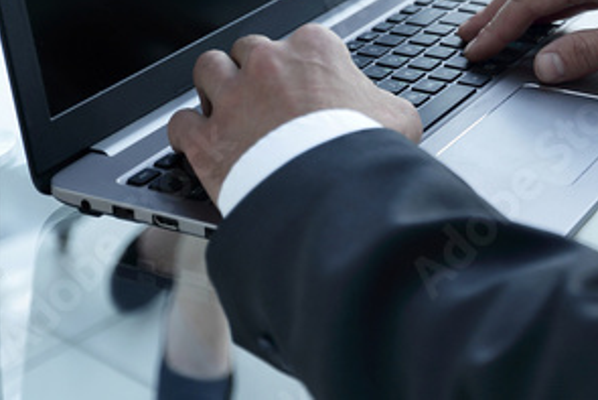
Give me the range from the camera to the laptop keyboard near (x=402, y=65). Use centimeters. 113.3 cm
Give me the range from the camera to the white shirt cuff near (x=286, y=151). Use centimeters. 86.7 cm
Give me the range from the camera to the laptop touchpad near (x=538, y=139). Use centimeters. 104.3 cm
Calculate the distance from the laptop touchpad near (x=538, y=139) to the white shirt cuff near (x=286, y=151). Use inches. 8.7 in
